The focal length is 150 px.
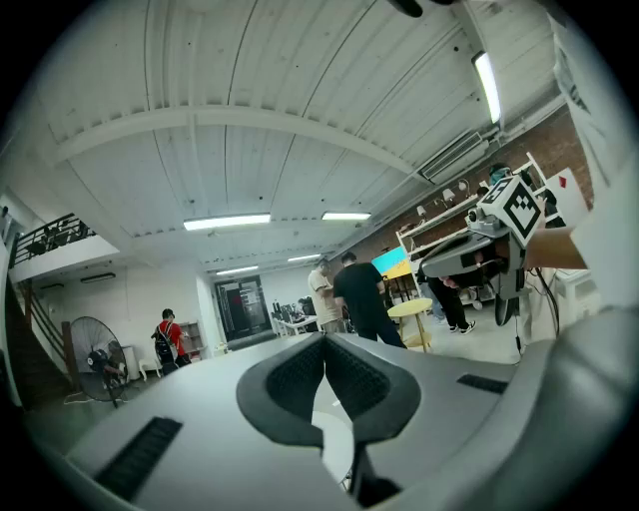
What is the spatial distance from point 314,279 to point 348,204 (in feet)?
7.120

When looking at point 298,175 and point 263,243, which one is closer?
point 298,175

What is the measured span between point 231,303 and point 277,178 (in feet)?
18.547

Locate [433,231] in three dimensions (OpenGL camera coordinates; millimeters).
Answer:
(2734, 635, -3218)

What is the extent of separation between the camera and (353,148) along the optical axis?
65.60 inches

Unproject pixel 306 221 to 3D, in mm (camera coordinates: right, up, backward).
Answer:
(-420, 859, -3552)

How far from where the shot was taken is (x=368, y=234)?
4.887 meters

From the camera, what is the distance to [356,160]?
2.142m

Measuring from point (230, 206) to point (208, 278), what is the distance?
12.050 ft

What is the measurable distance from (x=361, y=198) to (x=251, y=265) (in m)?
3.776

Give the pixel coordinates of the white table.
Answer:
(334, 440)

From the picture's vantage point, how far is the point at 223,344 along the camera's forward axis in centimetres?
330.9

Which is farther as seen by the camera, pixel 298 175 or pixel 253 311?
pixel 253 311

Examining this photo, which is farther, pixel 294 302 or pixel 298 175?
pixel 294 302

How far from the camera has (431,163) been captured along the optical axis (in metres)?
2.278

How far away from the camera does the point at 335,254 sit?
6.011 m

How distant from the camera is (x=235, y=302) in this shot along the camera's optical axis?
5620mm

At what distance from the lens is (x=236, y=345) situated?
475.3 centimetres
